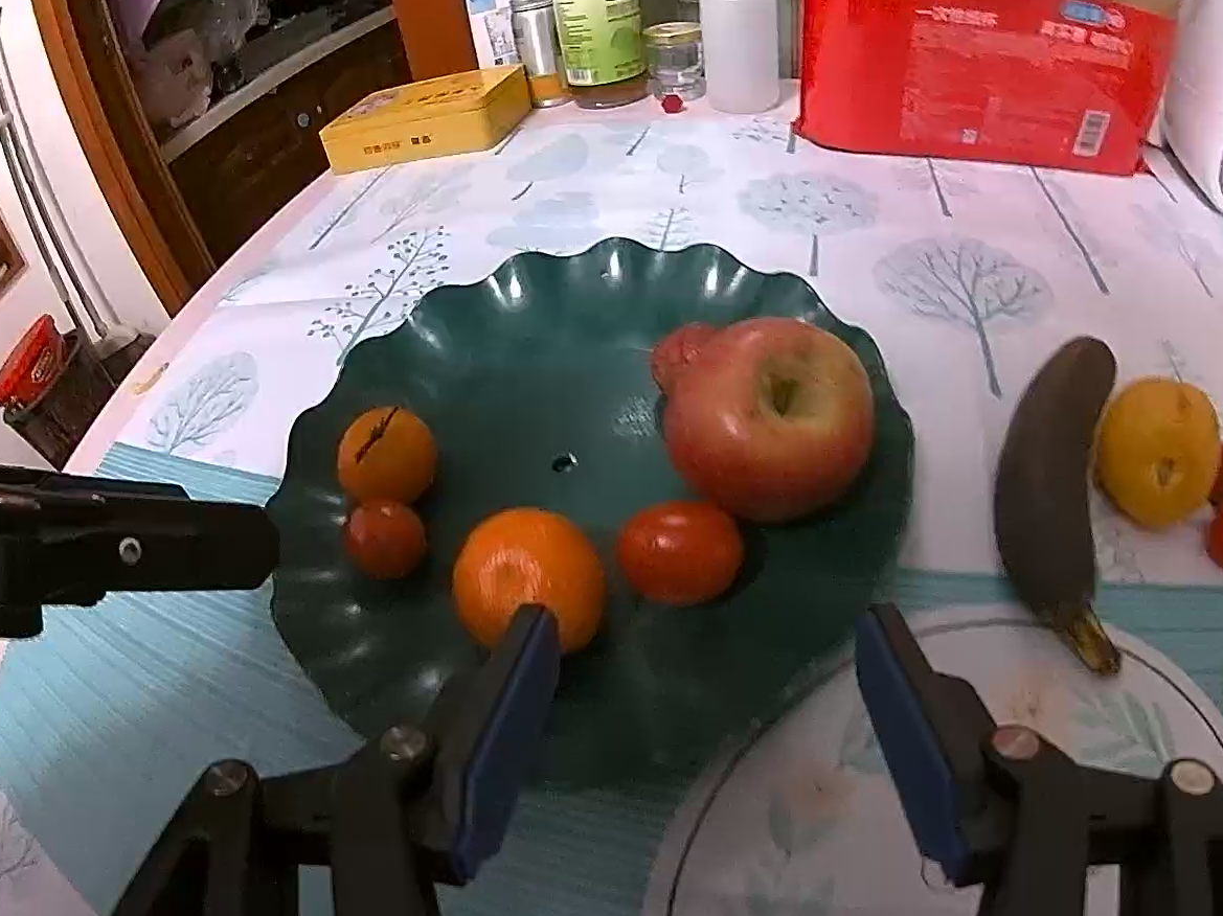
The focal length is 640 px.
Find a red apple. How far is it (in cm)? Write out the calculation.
Location: (770, 412)
Edge pixels: (716, 502), (826, 331)
Apparent size = √((826 − 716)² + (502 − 331)²) = 203 px
Real size ≈ 6.2 cm
Distance from the camera = focal length × real size / apparent size = 640 × 6.2 / 203 = 19.5 cm
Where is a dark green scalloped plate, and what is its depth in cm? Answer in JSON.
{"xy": [526, 374], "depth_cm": 27.1}
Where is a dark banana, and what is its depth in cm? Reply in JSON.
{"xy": [1044, 525], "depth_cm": 18.4}
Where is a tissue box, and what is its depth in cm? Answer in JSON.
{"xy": [451, 114], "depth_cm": 44.3}
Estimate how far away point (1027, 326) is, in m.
0.283
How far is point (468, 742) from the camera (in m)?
0.077
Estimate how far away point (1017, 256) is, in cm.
32.2
